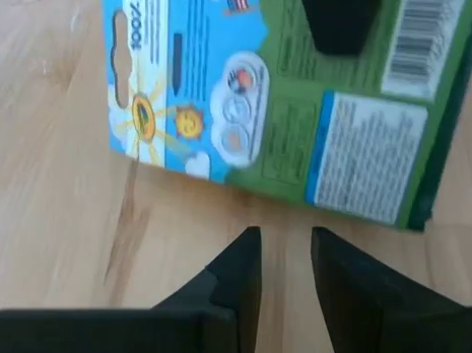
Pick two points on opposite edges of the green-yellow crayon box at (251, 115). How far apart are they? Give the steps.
Actual span ~ 11.1 cm
Edge pixels: (109, 115), (457, 115)
Apparent span = 457 - 109 = 348 px
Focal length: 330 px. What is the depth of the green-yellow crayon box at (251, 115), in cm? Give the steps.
Distance = focal length * actual span / apparent span = 330 * 11.1 / 348 = 10.5 cm
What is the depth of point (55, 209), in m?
0.144
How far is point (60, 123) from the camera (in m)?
0.164
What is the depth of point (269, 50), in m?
0.091
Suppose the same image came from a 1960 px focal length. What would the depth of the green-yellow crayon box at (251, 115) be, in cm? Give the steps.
Distance = focal length * actual span / apparent span = 1960 * 11.1 / 348 = 62.5 cm
